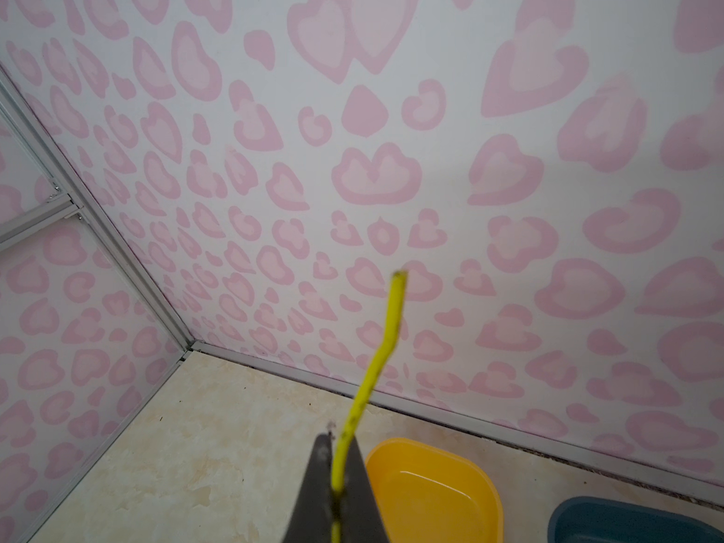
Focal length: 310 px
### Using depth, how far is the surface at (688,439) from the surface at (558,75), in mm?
Roughly 406mm.

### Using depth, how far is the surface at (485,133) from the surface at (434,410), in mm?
Roughly 410mm.

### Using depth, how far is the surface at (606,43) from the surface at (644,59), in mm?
Roughly 25mm.

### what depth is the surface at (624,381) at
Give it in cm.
Roughly 37.4cm.

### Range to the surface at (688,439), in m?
Roughly 0.385m.

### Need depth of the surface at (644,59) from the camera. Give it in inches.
Roughly 8.9in.

